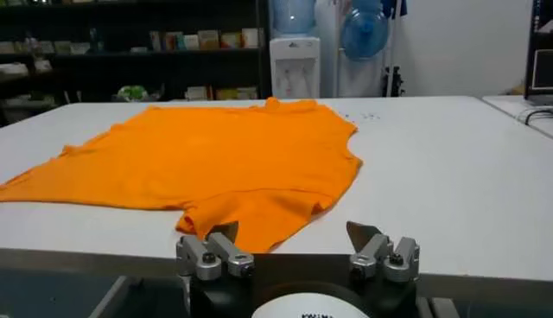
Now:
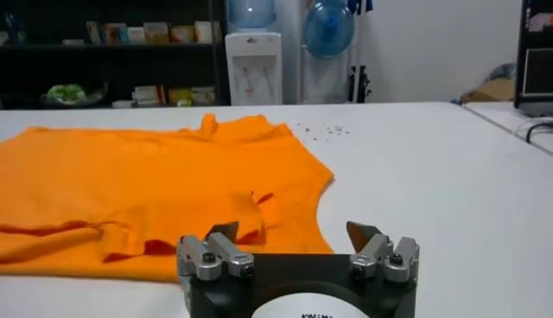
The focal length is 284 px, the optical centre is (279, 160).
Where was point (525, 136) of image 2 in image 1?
[525, 120]
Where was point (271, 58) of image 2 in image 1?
[310, 60]
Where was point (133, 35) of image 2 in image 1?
[189, 42]
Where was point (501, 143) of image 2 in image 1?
[503, 125]
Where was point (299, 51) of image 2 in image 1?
[336, 54]
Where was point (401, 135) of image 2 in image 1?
[421, 119]
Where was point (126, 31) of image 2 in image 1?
[183, 39]
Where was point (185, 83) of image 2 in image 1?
[231, 84]
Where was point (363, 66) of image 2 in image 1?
[397, 67]
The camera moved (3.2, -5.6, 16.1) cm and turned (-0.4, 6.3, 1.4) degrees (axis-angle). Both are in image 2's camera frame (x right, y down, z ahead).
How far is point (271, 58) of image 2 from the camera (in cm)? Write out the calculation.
In image 1: (310, 60)
Lens distortion: small
Corrected for the turn = (310, 60) rotated by (0.4, -6.3, -1.4) degrees = (276, 58)
Disparity in x = 276 - 271 = 5 px, too small to triangulate
Depth by eye: about 152.6 cm
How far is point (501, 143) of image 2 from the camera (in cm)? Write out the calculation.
In image 1: (503, 125)
Lens distortion: small
Corrected for the turn = (503, 125) rotated by (0.4, -6.3, -1.4) degrees = (456, 121)
Disparity in x = 456 - 501 = -45 px
Pixels from centre = 456 - 279 = 177 px
Depth = (focal length * move right - pixels from centre * move ahead) / disparity = (284 * 3.2 - 177 * 16.1) / (-45) = (908.8 - 2849.7) / (-45) = -1940.9 / (-45) = 43.1 cm
